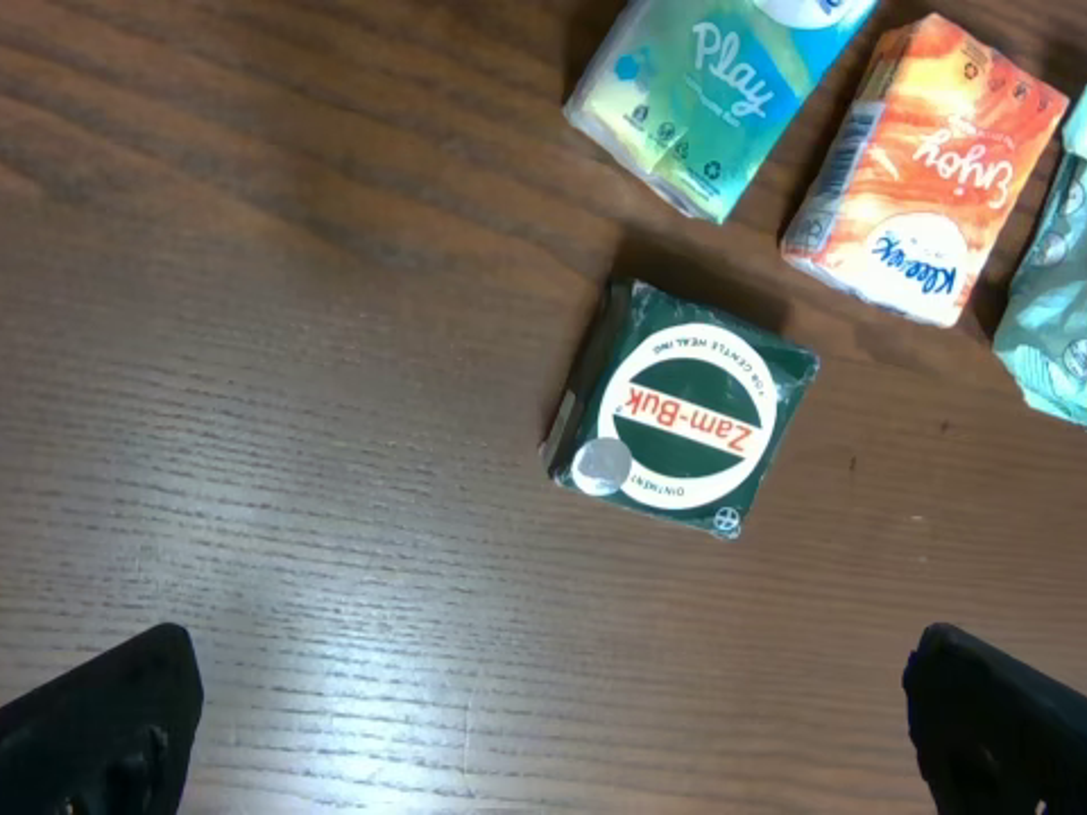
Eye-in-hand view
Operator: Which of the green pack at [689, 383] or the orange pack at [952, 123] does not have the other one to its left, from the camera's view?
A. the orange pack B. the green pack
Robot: B.
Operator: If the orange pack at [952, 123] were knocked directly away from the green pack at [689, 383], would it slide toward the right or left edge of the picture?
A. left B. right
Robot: B.
